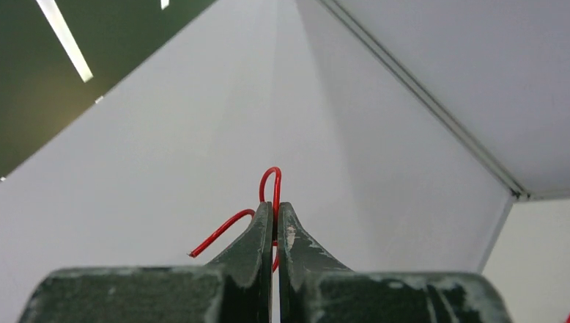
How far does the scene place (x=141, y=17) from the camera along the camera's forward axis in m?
2.140

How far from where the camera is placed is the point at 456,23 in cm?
70.2

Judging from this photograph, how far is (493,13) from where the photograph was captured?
644mm

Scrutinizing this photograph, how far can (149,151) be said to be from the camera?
0.626 metres

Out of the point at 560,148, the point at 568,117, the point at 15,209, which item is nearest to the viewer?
the point at 15,209

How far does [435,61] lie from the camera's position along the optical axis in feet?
2.629

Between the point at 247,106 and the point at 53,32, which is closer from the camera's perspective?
the point at 247,106

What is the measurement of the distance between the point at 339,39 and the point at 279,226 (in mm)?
827

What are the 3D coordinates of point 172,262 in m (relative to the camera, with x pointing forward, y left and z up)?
(0.596, 0.215, -0.192)

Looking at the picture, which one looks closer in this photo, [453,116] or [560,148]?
[560,148]

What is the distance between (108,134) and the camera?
1.993 ft

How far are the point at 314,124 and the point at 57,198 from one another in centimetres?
54.5

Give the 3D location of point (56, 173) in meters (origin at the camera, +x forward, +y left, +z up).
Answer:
(0.564, 0.414, -0.022)

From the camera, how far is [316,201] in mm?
725

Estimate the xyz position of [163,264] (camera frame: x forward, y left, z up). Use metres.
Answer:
(0.592, 0.231, -0.196)

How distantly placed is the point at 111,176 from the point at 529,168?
1020 mm

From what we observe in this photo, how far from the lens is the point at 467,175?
890 mm

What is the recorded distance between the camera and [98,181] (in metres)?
0.583

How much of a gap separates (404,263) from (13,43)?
232.2cm

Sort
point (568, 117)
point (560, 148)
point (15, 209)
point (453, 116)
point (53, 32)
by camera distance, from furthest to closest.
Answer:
point (53, 32) > point (453, 116) > point (560, 148) > point (568, 117) > point (15, 209)

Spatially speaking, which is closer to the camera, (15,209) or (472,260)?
(15,209)

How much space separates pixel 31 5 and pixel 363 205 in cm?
229.8

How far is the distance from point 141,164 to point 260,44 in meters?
0.391
